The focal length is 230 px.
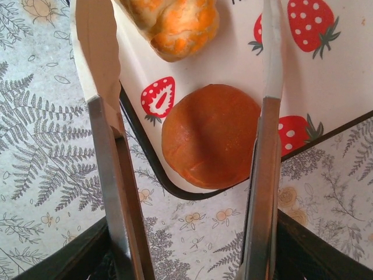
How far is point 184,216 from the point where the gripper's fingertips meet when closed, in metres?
0.16

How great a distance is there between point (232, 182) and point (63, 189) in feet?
0.51

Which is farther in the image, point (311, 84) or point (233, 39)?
point (311, 84)

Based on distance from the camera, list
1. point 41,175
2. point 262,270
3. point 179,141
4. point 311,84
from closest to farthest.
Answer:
point 262,270
point 179,141
point 41,175
point 311,84

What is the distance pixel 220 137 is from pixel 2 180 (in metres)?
0.19

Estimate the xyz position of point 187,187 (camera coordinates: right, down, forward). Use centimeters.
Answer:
(0.0, 4.4, 22.2)

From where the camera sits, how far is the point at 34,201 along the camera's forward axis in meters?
0.21

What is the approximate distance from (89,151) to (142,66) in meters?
0.09

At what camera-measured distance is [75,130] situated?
0.20 metres

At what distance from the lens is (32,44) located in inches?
6.95

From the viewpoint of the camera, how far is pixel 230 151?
0.579 ft

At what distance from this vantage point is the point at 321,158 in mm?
265

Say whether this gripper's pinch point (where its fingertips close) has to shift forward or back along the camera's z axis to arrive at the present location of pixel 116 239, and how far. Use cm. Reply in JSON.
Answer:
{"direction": "back", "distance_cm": 2.7}

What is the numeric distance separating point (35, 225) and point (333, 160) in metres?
0.33

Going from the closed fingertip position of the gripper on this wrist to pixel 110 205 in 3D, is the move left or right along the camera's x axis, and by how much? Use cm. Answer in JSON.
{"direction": "left", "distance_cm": 2.6}

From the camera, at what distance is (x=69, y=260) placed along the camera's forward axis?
2.22 inches

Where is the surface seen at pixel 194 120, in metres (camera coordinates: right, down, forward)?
(0.005, -0.017, 0.173)

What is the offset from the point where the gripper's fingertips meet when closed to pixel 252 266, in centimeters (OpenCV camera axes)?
(1.7, 0.5, -2.8)

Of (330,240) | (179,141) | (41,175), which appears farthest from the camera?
(330,240)

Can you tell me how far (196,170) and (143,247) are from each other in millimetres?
109

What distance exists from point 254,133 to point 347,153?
168 millimetres

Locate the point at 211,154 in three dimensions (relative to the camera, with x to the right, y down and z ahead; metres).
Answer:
(0.019, 0.009, 0.176)

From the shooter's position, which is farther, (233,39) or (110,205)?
(233,39)

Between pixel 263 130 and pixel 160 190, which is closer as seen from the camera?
pixel 263 130

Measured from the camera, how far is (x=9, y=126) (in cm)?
18.8

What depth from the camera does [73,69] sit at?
0.19 metres

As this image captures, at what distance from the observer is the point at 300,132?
0.24m
